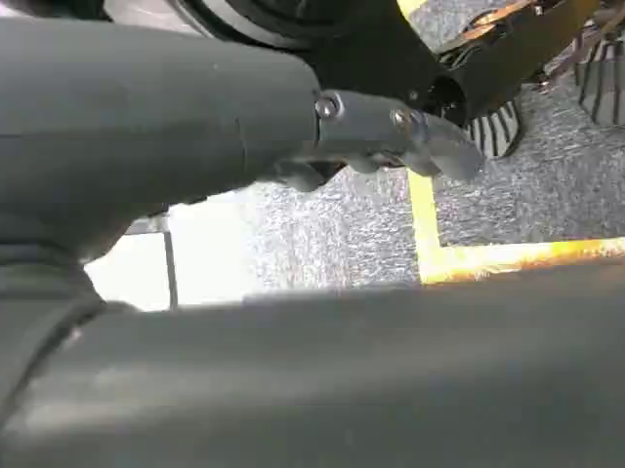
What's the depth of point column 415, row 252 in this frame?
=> 86.4 centimetres.
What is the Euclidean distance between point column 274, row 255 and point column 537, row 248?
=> 84.1 centimetres.
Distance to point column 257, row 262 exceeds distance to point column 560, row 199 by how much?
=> 84.1 centimetres.
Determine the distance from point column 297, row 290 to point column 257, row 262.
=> 24.1 centimetres.
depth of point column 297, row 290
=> 126.9 centimetres.
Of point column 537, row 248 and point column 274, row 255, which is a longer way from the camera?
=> Point column 274, row 255.
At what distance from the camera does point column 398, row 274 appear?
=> 91.1 centimetres.
